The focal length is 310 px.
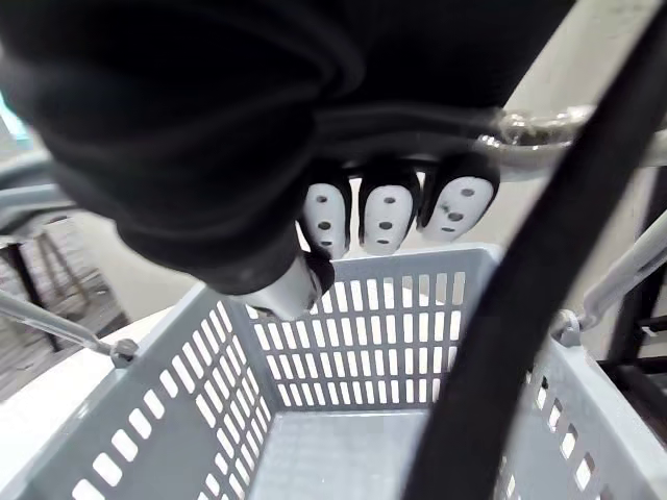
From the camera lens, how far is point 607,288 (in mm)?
123

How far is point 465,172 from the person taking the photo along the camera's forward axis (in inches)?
2.93

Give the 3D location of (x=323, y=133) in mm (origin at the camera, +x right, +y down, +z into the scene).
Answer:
(0, -30, 73)

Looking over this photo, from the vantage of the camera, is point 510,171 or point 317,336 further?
point 317,336

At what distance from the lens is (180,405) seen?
0.717 feet

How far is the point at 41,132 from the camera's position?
48mm

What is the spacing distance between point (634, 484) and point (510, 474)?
0.14 m

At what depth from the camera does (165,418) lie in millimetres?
202

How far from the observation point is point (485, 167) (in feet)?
0.24

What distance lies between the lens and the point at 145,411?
0.615 ft

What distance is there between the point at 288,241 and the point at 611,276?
0.13 meters

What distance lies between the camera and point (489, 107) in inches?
2.82

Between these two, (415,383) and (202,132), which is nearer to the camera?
(202,132)

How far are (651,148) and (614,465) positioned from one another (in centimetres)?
9.9

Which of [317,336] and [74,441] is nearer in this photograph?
[74,441]

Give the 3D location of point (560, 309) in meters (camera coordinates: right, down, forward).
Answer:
(0.041, 0.008, 0.055)

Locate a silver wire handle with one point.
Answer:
(541, 127)

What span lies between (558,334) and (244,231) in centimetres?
14.4
